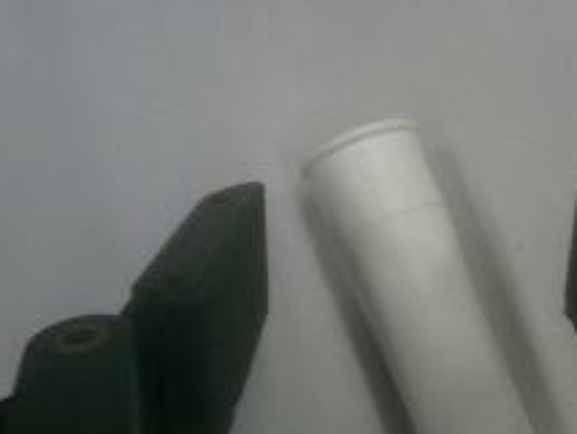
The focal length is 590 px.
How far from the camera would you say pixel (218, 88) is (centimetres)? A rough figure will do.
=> 15 cm
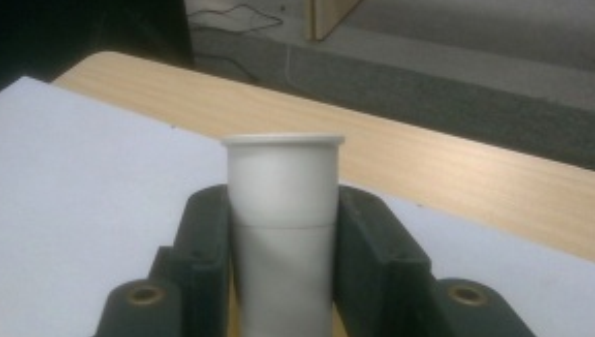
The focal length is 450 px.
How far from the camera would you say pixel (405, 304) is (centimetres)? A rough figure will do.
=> 7 cm
